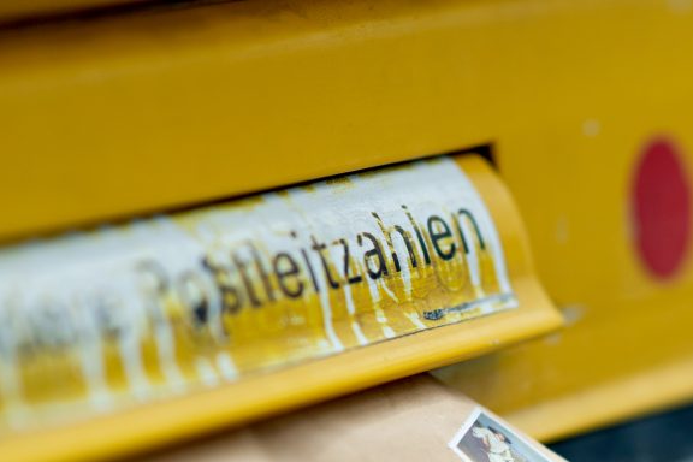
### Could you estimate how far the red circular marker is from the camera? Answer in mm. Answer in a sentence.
In camera coordinates, the red circular marker has a depth of 659 mm.

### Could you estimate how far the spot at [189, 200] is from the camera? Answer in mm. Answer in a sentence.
In camera coordinates, the spot at [189, 200] has a depth of 526 mm.

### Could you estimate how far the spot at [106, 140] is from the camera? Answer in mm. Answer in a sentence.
In camera coordinates, the spot at [106, 140] has a depth of 511 mm.

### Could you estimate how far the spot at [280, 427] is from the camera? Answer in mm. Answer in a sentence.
In camera coordinates, the spot at [280, 427] has a depth of 533 mm.

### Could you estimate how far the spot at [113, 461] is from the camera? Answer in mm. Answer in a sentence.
In camera coordinates, the spot at [113, 461] has a depth of 497 mm.

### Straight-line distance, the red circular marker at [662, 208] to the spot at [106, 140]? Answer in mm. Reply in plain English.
Straight-line distance, the red circular marker at [662, 208] to the spot at [106, 140]: 191 mm.

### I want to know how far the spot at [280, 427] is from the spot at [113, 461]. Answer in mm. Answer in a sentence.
The actual distance between the spot at [280, 427] and the spot at [113, 461] is close to 47 mm.

